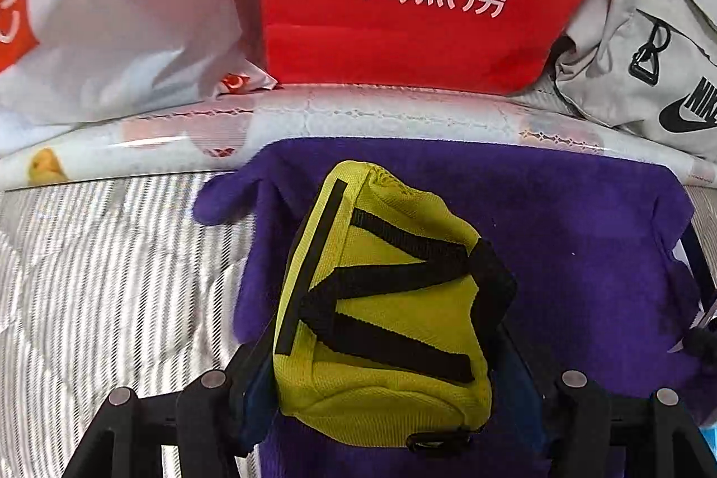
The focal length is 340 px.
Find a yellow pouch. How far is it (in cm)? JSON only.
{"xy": [384, 309], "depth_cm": 9.8}
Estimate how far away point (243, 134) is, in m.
0.168
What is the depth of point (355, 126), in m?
0.180
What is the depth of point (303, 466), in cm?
10.8
